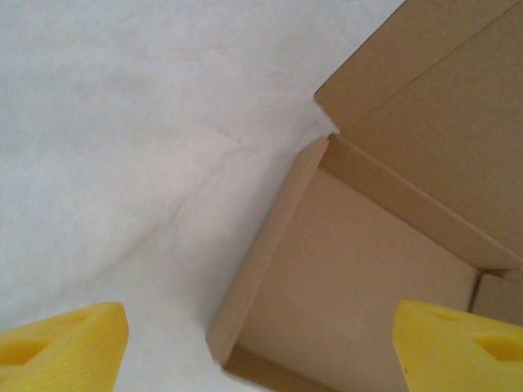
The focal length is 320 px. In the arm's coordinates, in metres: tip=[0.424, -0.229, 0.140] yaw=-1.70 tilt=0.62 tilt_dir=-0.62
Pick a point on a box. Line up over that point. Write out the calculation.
Box: pixel (396, 208)
Where the gripper would land: (198, 268)
Error right in the picture ~ 0.144 m
Error up in the picture ~ 0.038 m
Picture right, in the arm's axes = (cos(yaw), sin(yaw)) = (cos(-1.70), sin(-1.70)) = (-0.129, -0.992)
Picture up, in the arm's axes = (-sin(yaw), cos(yaw)) = (0.992, -0.129)
Move = error right * picture right + error up * picture up = 0.144 * (-0.129, -0.992) + 0.038 * (0.992, -0.129) = (0.019, -0.148) m
Target = tip + move = (0.424, -0.229) + (0.019, -0.148) = (0.443, -0.377) m
Distance to move = sqrt(0.019**2 + (-0.148)**2) = 0.149 m
Lined up already (within 0.02 m)? 0.149 >= 0.02, so no
